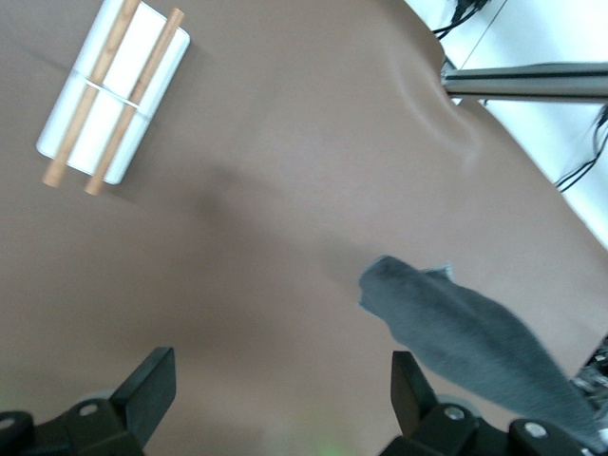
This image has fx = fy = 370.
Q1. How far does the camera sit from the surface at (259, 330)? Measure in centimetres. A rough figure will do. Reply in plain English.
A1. The range from the camera to the surface at (259, 330) is 73 cm.

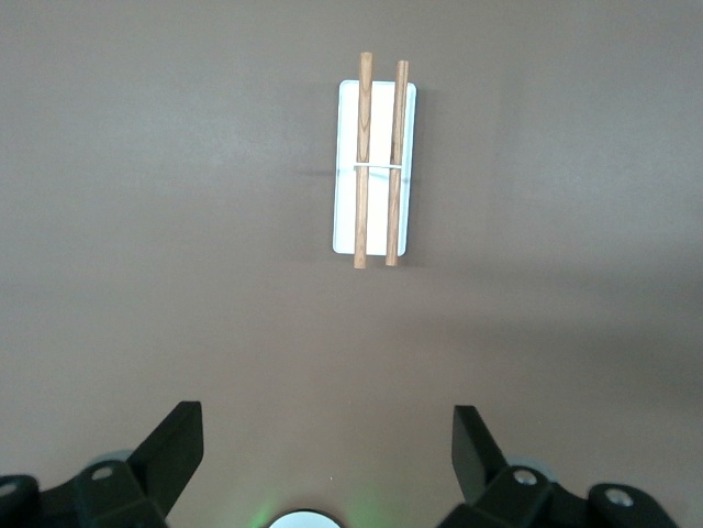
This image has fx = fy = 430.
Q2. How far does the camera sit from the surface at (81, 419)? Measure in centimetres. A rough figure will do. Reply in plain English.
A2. The range from the camera to the surface at (81, 419) is 68 cm.

